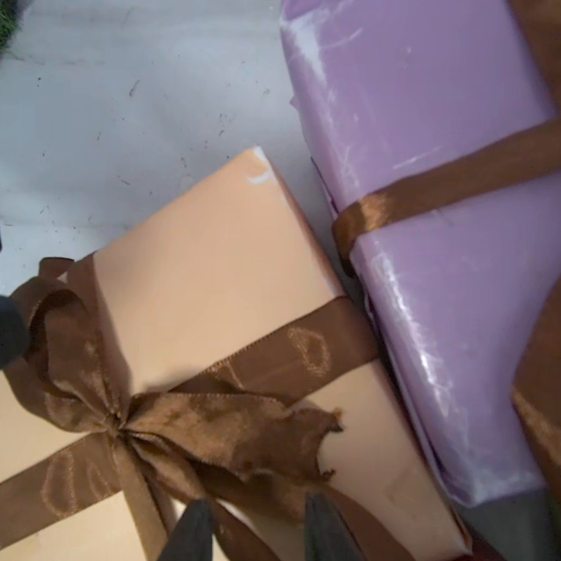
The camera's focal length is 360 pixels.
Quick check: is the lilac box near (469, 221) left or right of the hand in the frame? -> right
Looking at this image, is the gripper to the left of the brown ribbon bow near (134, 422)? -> nope
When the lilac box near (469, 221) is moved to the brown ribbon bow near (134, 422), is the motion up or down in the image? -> down
